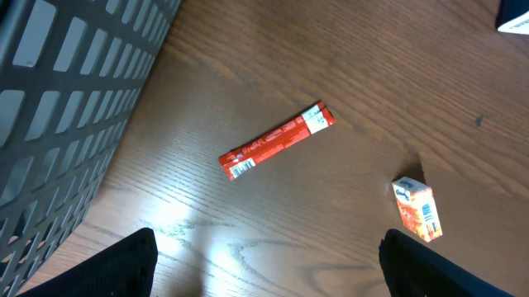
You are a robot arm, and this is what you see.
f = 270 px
I want to add a text label beside the red stick packet at (312, 120) on its side facing the gripper. Should it go to the right or left of the red stick packet at (312, 120)?
[A] right [B] left
B
If a marble started at the small orange box at (414, 194) and rolled straight toward the left edge of the photo, would it cross the photo's centre line?
[A] no [B] yes
B
